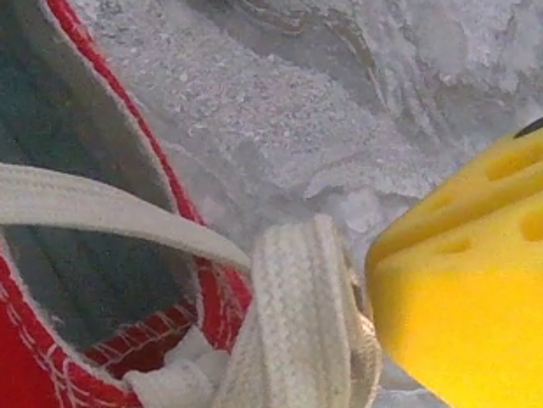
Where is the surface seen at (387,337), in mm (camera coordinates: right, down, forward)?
(17, 20, 103)

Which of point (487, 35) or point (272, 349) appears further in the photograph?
point (487, 35)

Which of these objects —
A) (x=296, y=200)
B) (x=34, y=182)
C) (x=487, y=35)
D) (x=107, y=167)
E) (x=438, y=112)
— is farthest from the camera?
(x=487, y=35)

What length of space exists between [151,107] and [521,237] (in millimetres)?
139

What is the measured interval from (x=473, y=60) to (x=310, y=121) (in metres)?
0.157

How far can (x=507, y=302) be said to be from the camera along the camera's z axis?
0.277 ft

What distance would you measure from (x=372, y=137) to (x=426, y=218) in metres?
0.174

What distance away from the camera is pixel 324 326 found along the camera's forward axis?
77 millimetres

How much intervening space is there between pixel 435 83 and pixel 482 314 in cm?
26.1

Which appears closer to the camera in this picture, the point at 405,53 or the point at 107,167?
the point at 107,167

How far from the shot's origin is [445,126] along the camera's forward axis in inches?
12.66

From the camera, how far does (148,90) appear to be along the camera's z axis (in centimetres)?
20.9

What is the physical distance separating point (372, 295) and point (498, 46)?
0.339m

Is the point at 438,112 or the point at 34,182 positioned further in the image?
the point at 438,112

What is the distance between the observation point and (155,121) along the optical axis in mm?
205

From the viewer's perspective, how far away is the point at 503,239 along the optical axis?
0.091 metres

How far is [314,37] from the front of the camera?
0.283 meters

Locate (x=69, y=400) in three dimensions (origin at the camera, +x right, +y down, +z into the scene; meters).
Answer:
(-0.029, 0.028, 0.097)

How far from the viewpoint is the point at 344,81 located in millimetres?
283

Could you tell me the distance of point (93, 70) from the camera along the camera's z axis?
12.5cm

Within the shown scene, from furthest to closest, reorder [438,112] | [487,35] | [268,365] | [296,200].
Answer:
[487,35], [438,112], [296,200], [268,365]

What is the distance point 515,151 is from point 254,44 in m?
0.157

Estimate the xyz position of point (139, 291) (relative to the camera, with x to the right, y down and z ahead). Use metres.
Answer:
(-0.023, 0.015, 0.116)
